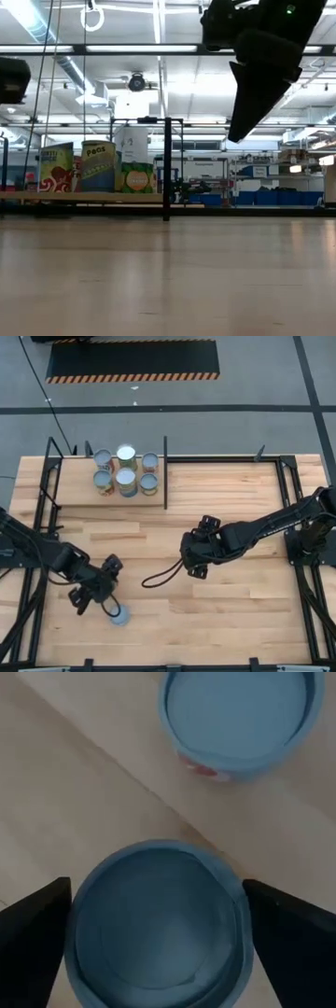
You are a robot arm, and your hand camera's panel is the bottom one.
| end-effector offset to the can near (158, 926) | 0.3 cm to the left, then 0.8 cm down, then 0.7 cm back. |
